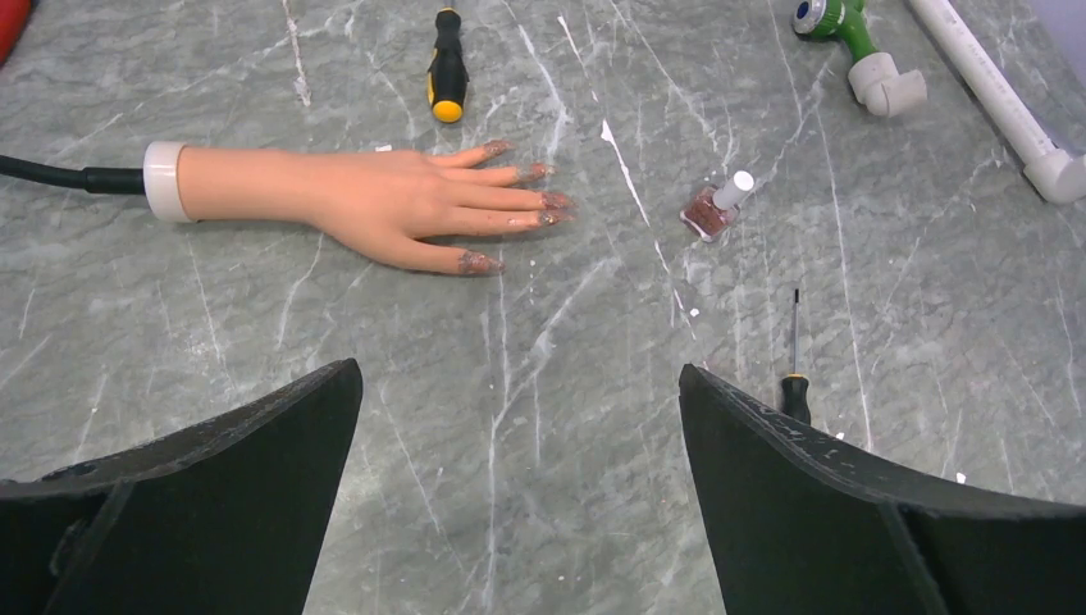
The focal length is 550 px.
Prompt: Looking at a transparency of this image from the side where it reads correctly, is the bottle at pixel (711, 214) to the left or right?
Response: Right.

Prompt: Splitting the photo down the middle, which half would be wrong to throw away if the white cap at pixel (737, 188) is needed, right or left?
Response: Right.

